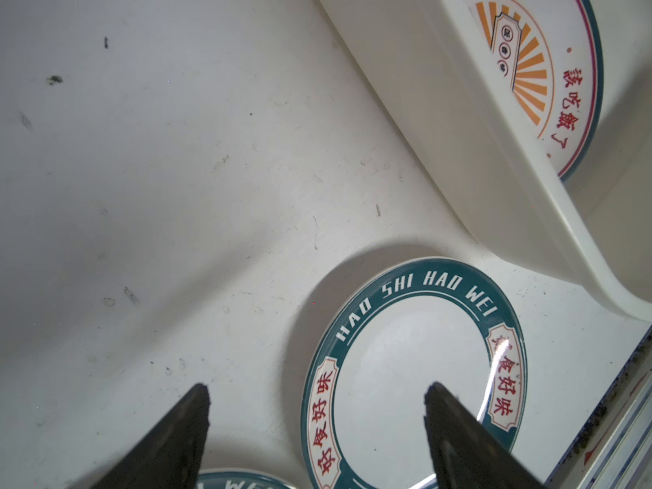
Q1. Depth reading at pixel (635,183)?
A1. 24 cm.

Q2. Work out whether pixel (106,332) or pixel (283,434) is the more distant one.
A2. Pixel (283,434).

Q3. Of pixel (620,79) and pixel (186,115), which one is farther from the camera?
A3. Pixel (620,79).

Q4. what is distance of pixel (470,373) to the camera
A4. 22 cm.

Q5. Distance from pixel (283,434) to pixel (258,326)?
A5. 7 cm.

